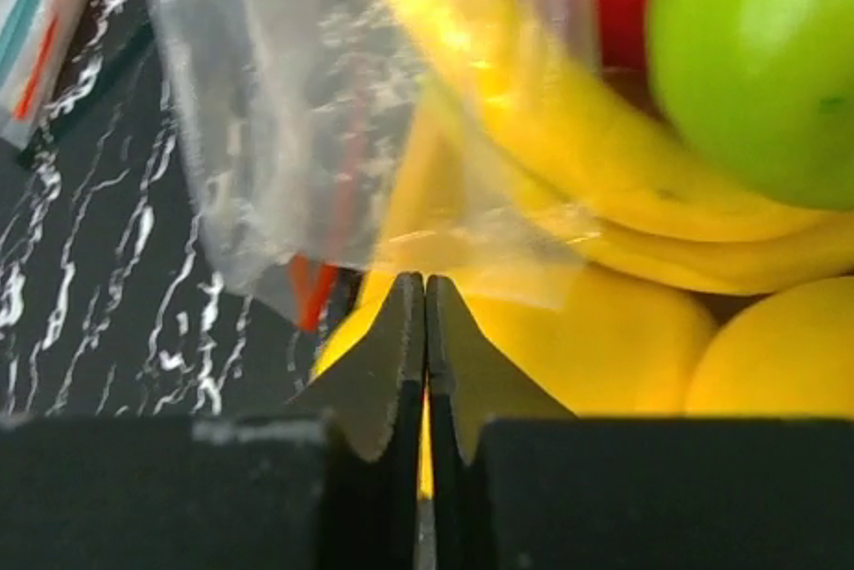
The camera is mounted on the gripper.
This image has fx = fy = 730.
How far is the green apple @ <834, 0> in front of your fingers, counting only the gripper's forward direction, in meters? 0.022
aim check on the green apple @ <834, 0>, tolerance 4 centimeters Nope
